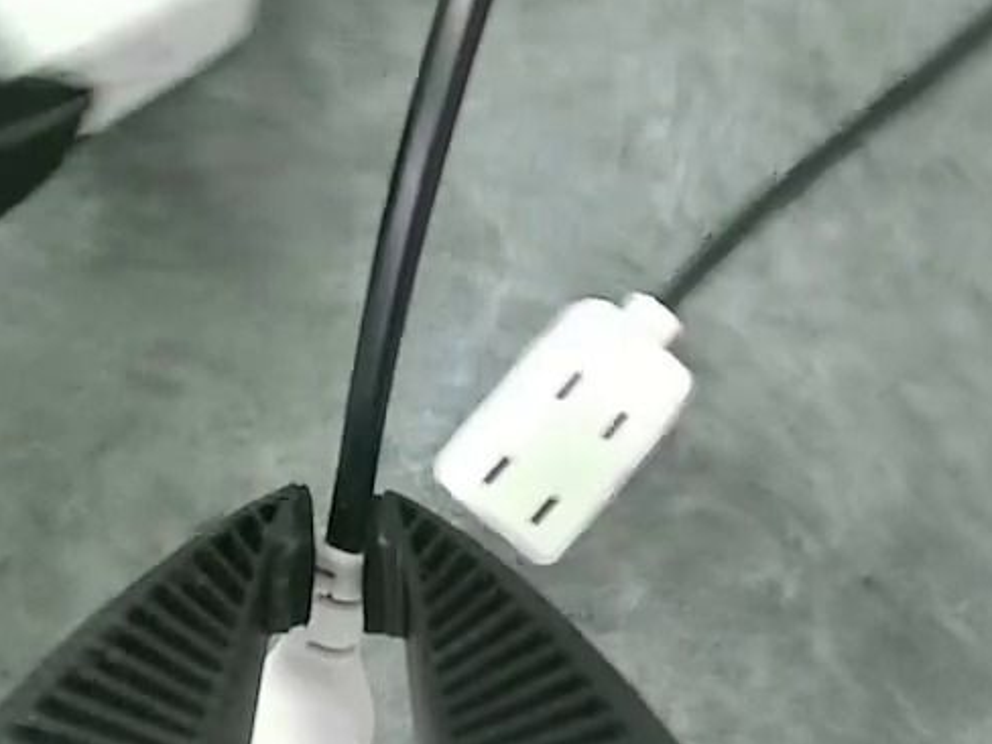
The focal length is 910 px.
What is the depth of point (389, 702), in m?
0.199
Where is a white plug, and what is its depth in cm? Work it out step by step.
Pixel: (545, 452)
Edge pixels: (485, 523), (666, 312)
Size in pixels = sqrt((666 - 485)**2 + (523 - 312)**2) = 278 px
Actual size ~ 5.7 cm
Depth = focal length * actual size / size in pixels = 910 * 5.7 / 278 = 18.7 cm
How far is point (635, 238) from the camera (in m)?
0.199
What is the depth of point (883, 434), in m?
0.200
